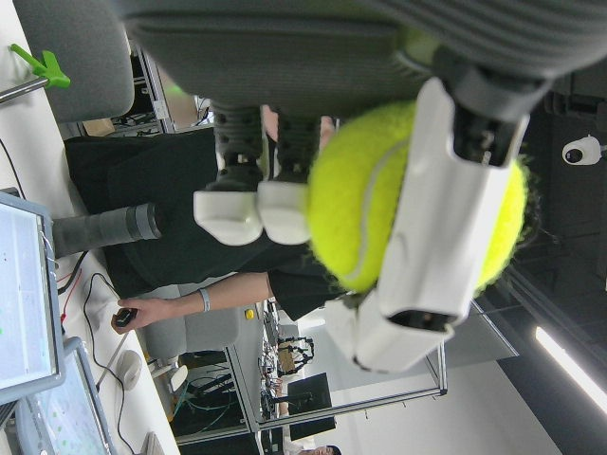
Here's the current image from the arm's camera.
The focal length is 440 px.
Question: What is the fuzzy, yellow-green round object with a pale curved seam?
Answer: A tennis ball

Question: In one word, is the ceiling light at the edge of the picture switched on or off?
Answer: On

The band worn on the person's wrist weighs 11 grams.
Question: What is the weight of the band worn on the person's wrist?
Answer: 11 grams

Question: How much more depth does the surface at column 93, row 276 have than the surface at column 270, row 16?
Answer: 94.4 centimeters

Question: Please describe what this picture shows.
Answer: A robotic hand with white fingertips holds a tennis ball in a sideways view of a workspace, where a person in dark clothing stands at a white desk with screens.

